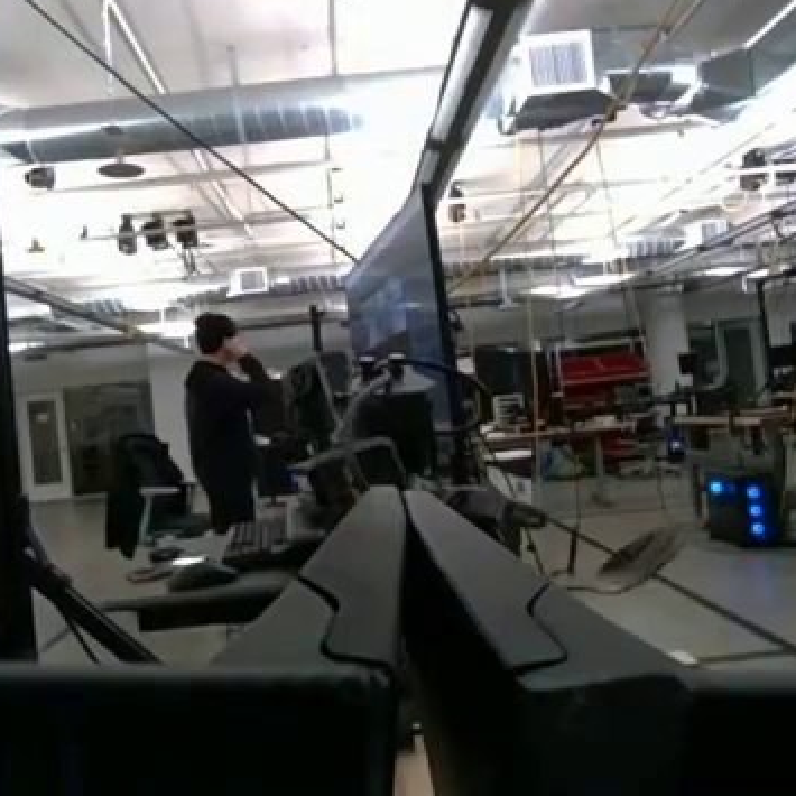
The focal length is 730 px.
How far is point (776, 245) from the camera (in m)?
5.257
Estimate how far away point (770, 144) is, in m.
4.865
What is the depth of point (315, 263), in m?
5.292
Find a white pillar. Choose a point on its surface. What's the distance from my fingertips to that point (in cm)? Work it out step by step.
Where the fingertips would meet: at (404, 520), depth: about 10.9 cm
White pillar: at (660, 306), depth: about 536.0 cm
Forward = object depth - fingertip depth = 536.0 - 10.9 = 525.1 cm
Right of the fingertips: about 239.5 cm
Down from the fingertips: about -68.1 cm
Total distance = sqrt(forward^2 + right^2 + down^2) = sqrt(525.1^2 + 239.5^2 + (-68.1)^2) = 581.1 cm
